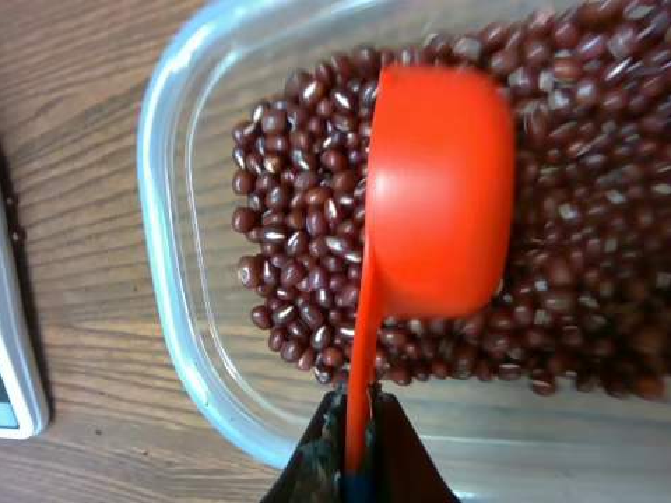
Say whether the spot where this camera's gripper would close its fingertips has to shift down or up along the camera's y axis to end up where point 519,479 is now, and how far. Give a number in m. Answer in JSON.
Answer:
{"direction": "down", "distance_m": 0.048}

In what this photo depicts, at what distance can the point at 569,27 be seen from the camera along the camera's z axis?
3.98 inches

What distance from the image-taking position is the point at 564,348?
111mm

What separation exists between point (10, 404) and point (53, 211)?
110mm

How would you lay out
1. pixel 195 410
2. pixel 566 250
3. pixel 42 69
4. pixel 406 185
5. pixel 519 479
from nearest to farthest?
pixel 406 185, pixel 566 250, pixel 519 479, pixel 195 410, pixel 42 69

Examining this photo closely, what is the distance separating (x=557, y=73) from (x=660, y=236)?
0.046 metres

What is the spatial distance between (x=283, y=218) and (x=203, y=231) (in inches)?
3.26

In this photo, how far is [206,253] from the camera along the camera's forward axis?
211 millimetres

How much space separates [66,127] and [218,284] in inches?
4.77

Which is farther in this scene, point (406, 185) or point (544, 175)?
point (544, 175)

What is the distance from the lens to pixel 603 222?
0.108 m

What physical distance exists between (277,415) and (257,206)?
0.344ft

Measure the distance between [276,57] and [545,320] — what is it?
0.456 ft

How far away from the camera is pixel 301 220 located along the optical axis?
0.137 metres

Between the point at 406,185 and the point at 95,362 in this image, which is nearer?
the point at 406,185

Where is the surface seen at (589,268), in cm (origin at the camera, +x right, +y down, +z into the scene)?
(6.4, 0.4, 10.9)

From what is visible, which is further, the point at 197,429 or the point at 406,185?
the point at 197,429

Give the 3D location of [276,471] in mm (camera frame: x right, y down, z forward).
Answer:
(-26, 99, 207)

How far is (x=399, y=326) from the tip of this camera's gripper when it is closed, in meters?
0.037

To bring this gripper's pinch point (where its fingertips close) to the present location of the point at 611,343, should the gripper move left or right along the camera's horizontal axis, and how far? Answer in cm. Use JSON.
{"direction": "right", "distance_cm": 5.9}

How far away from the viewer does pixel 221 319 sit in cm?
21.1

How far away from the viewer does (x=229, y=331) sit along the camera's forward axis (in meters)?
0.210

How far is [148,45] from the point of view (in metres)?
0.212

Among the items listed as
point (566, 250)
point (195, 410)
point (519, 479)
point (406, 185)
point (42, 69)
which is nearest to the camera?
point (406, 185)

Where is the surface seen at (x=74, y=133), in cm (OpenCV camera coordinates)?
(-13.2, -6.0, 24.1)

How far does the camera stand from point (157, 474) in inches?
9.59

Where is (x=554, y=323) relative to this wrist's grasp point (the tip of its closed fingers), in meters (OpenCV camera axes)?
(0.049, -0.016, 0.018)
